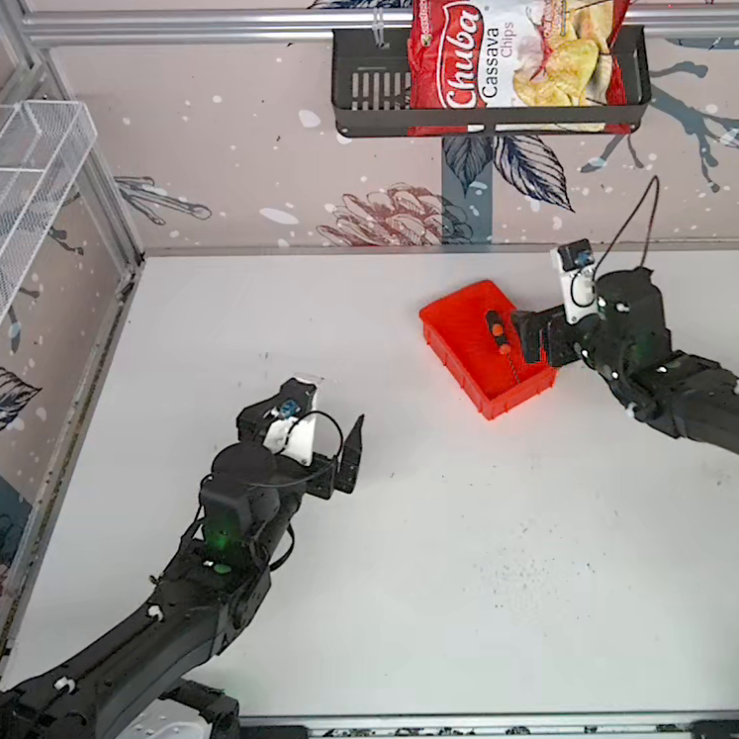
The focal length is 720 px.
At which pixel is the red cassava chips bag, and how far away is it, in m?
(471, 47), 0.891 m
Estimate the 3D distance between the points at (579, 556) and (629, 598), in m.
0.075
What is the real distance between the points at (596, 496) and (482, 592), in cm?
19.7
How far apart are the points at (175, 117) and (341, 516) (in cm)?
63.6
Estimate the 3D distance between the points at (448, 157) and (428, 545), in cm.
59.4
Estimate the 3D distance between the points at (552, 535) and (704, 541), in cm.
19.0
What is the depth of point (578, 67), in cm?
89.0
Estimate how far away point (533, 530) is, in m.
0.913
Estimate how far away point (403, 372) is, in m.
1.098
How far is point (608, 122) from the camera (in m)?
0.915
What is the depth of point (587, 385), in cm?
106.8
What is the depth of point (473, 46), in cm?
89.0
